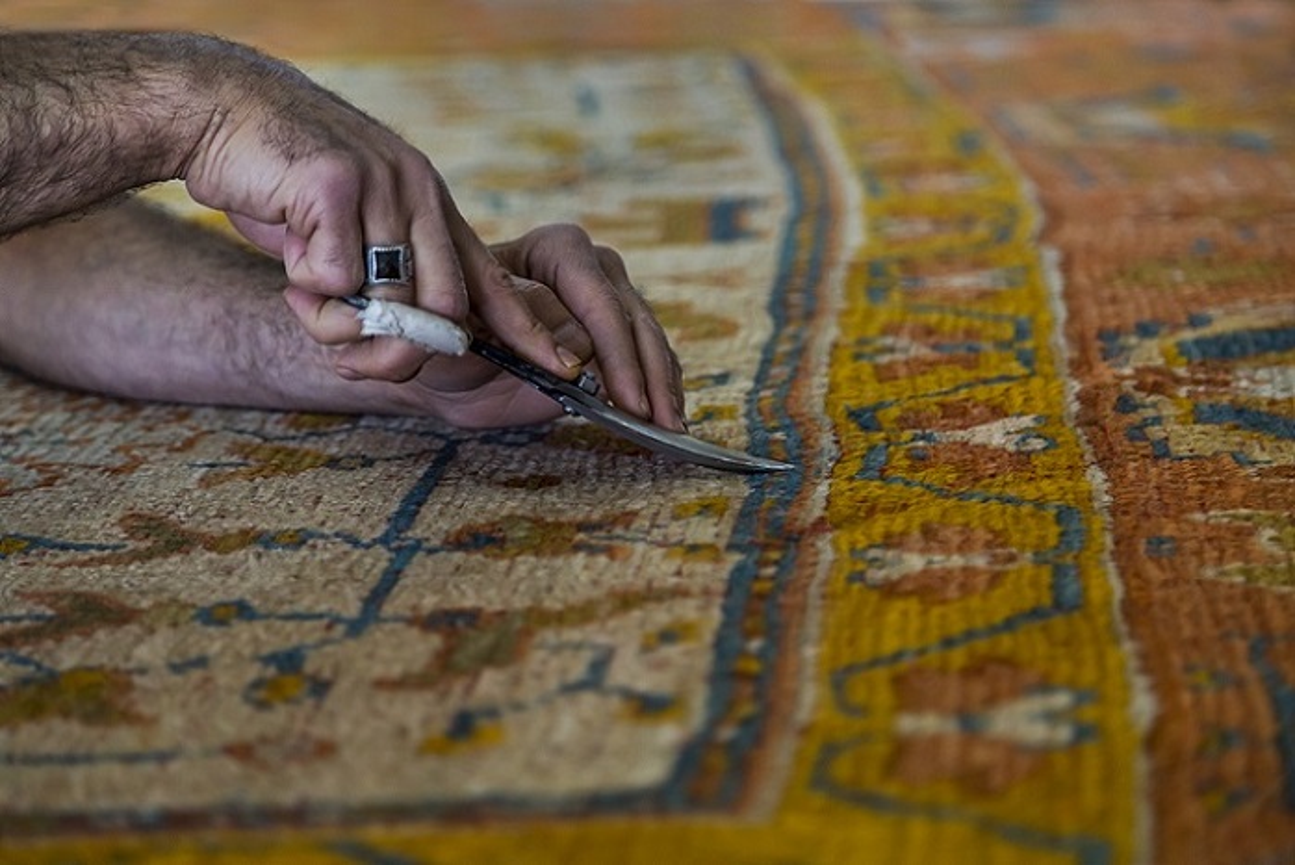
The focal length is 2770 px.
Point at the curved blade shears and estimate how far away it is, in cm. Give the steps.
Pixel: (589, 400)
Endpoints: (351, 296), (789, 470)
Apparent size = sqrt((789 - 351)^2 + (470 - 296)^2) = 471 px
Physical size: about 19.5 cm
Distance = focal length * physical size / apparent size = 2770 * 19.5 / 471 = 114.7 cm
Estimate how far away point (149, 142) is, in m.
1.135
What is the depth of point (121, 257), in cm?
135.1
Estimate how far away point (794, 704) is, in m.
0.948
